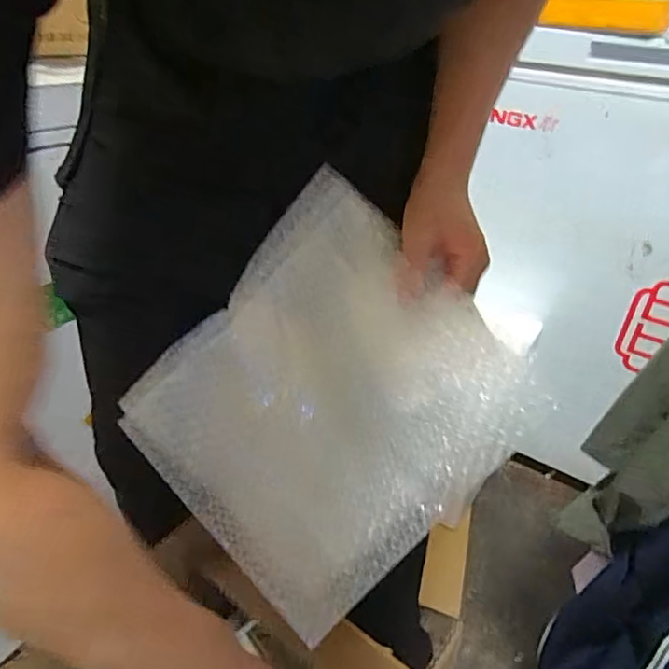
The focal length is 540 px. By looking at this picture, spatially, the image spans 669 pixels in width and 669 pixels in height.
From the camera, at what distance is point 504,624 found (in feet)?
2.980

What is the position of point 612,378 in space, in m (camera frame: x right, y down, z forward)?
(0.494, 0.076, 0.967)

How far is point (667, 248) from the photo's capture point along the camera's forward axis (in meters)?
0.857

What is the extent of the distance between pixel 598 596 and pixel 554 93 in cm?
72.1

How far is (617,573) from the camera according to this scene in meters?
0.557

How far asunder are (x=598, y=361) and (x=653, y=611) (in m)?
0.524

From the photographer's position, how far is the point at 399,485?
45.5cm

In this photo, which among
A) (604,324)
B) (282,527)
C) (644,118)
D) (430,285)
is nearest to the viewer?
(430,285)

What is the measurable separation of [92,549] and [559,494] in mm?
1054

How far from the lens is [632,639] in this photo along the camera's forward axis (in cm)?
53.9

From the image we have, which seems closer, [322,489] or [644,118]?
[322,489]

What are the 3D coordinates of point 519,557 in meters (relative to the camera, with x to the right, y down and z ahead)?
(0.339, 0.409, 1.014)

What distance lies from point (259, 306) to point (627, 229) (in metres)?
0.693

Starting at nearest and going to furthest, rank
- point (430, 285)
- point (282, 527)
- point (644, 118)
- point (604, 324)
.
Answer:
point (430, 285)
point (282, 527)
point (644, 118)
point (604, 324)

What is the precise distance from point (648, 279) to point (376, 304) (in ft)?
2.165

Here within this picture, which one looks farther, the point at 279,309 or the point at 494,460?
the point at 279,309

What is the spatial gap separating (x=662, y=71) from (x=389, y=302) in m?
0.655

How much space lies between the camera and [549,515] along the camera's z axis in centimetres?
108.8

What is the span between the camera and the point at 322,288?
466 mm

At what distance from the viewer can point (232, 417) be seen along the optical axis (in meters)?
0.475

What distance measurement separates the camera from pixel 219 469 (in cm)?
47.1

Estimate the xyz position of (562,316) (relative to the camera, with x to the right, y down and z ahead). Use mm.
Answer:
(409, -34, 972)
